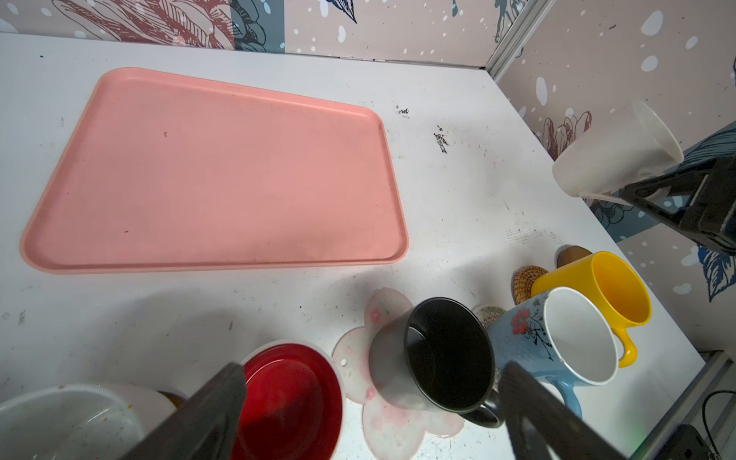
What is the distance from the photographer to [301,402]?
0.25m

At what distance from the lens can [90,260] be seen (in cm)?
25.4

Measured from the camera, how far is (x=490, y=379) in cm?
21.6

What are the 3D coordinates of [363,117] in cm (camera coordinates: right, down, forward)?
(-0.8, -18.2, 45.7)

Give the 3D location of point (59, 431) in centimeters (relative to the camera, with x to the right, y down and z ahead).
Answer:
(-20.7, 12.6, 18.5)

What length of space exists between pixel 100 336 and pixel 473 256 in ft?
1.39

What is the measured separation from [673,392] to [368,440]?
1.543ft

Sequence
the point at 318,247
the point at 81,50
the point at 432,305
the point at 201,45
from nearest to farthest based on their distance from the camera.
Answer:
the point at 432,305 → the point at 318,247 → the point at 81,50 → the point at 201,45

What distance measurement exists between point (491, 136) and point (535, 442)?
581 mm

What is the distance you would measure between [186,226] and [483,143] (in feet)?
1.72

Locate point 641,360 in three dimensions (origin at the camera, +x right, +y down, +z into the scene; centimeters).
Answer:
(41.4, 18.4, 40.5)

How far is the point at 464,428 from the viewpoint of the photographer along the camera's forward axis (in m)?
0.29

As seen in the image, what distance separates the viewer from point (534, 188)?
52.2cm

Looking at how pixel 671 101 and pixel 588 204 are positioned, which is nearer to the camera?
pixel 671 101

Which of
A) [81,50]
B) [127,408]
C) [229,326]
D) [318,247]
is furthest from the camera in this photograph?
[81,50]

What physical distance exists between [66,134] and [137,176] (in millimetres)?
94

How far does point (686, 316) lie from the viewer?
50.0 cm

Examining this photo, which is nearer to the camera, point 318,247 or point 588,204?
point 318,247

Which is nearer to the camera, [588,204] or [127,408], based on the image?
[127,408]

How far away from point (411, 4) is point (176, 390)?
2.247 ft

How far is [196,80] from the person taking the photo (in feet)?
1.23

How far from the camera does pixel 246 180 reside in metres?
0.34

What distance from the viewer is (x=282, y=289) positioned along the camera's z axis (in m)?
0.30
